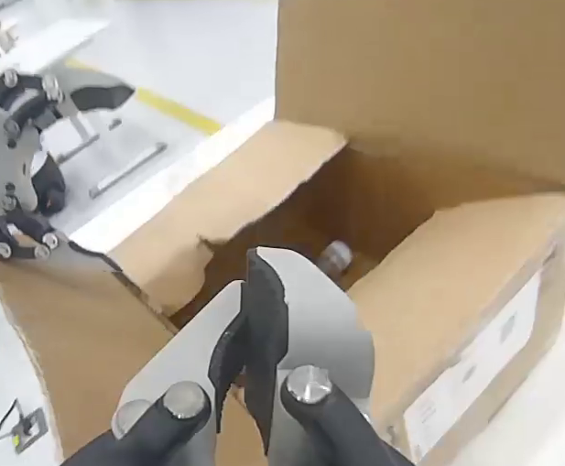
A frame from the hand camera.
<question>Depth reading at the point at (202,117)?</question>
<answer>2419 mm</answer>
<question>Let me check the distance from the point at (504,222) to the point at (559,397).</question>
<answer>162 mm</answer>
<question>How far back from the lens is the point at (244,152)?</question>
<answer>459 mm</answer>
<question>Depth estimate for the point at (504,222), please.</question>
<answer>297 mm</answer>
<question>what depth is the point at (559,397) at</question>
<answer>342 mm</answer>
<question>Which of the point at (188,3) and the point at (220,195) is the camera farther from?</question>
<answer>The point at (188,3)</answer>
